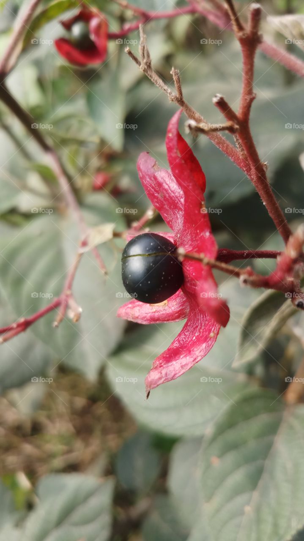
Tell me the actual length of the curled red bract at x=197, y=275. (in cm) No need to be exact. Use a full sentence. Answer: Measured end to end, the curled red bract at x=197, y=275 is approximately 3 centimeters.
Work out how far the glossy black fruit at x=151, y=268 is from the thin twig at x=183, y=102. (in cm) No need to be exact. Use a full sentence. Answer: The Euclidean distance from the glossy black fruit at x=151, y=268 to the thin twig at x=183, y=102 measures 2 centimeters.
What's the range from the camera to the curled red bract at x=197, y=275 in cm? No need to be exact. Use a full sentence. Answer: The curled red bract at x=197, y=275 has a depth from the camera of 8 centimeters.
